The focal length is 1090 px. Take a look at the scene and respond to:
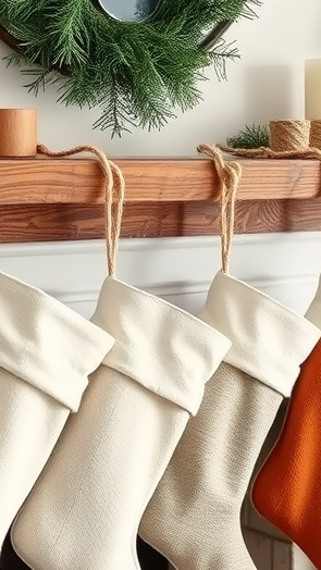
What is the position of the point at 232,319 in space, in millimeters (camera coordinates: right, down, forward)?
(89, 42, 1347)

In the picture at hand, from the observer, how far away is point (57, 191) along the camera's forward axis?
1.22 meters

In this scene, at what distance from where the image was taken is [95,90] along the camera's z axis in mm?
1406

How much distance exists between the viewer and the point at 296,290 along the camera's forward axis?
62.2 inches

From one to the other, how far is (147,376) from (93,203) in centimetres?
21

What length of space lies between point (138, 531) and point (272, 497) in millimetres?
189

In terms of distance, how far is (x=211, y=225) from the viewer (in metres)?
1.46

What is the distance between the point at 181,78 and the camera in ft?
4.69

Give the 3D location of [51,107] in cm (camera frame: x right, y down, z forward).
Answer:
(-15, -24, 145)

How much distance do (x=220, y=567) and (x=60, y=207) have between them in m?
0.48

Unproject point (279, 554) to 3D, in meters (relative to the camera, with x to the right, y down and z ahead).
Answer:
(0.18, 0.41, 1.65)

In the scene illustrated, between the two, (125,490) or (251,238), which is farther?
(251,238)

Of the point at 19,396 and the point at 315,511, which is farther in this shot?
the point at 315,511

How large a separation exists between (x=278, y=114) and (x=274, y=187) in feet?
1.01

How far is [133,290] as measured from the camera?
125cm

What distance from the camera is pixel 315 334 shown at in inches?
54.4

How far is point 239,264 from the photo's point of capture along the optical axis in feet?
4.96

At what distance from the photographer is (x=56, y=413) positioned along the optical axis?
1.21 m

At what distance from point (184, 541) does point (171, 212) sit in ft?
1.37

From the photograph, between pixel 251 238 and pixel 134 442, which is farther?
pixel 251 238

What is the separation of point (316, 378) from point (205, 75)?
18.4 inches
